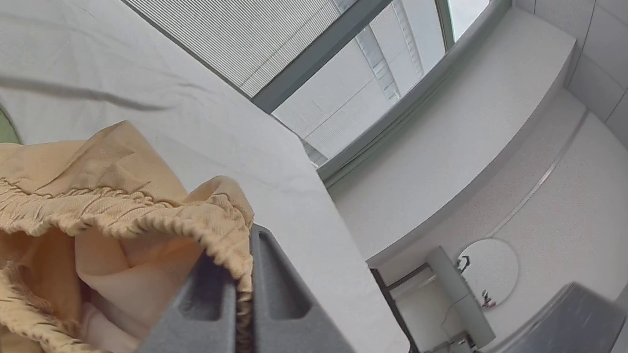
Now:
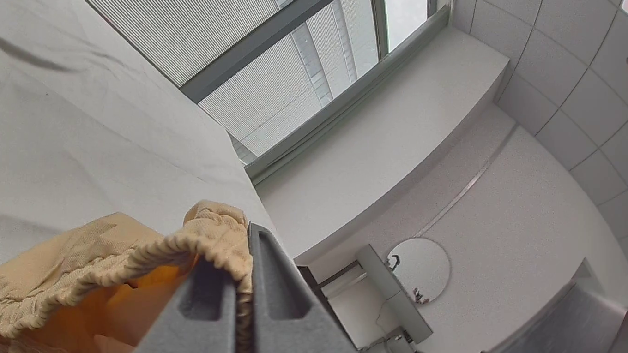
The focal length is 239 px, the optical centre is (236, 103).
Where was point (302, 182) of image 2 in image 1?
[373, 183]
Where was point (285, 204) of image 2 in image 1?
[357, 206]
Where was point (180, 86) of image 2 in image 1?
[252, 98]
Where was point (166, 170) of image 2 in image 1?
[258, 189]
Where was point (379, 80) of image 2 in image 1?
[447, 73]
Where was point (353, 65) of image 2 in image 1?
[419, 60]
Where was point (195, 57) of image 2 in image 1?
[264, 70]
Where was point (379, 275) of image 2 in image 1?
[448, 277]
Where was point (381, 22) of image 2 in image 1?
[444, 12]
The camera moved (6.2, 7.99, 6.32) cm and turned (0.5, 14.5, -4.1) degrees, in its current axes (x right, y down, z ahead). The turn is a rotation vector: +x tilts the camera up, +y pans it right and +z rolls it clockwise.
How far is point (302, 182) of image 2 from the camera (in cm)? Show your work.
In image 1: (373, 183)
Lens distortion: too large to triangulate
Depth ≈ 196.0 cm
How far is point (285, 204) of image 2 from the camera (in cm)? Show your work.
In image 1: (357, 206)
Lens distortion: too large to triangulate
Depth ≈ 192.8 cm
